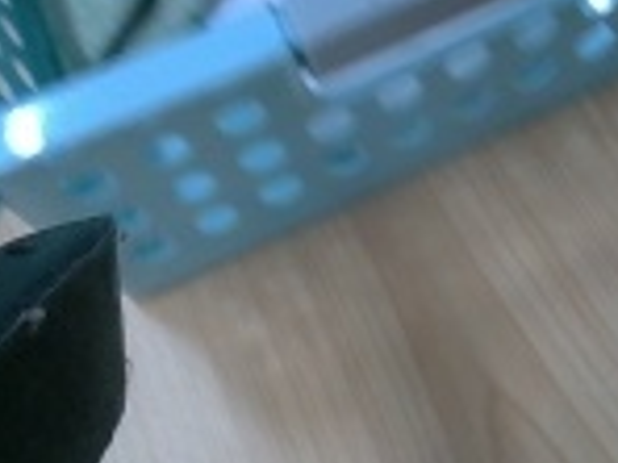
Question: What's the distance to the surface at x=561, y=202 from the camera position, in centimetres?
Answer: 20.2 cm

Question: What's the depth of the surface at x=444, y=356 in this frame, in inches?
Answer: 7.6 in

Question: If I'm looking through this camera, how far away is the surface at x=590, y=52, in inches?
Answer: 7.7 in

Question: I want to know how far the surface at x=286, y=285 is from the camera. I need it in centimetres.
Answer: 20.9 cm

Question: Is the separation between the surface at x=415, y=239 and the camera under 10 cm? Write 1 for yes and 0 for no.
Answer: 0

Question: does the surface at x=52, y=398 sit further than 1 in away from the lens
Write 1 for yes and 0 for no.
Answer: 1

